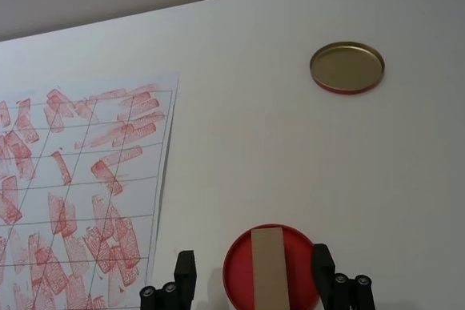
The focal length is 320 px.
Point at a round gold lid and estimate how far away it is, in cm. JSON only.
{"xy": [346, 66], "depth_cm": 29.0}
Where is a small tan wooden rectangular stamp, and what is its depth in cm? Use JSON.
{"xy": [270, 271], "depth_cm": 17.3}
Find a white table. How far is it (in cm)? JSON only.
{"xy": [406, 185], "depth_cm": 22.6}
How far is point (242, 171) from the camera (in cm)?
24.8
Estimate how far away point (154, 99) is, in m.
0.301
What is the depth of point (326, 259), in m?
0.156
